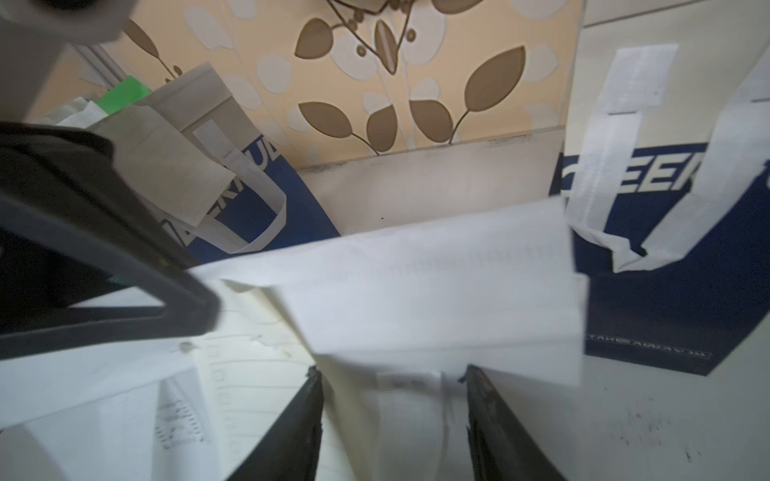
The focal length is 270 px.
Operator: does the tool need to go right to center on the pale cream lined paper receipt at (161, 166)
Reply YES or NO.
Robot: NO.
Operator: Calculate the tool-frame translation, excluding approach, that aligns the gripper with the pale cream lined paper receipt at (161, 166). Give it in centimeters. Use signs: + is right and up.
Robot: -23, 3
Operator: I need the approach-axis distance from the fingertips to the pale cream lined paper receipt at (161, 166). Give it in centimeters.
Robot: 20
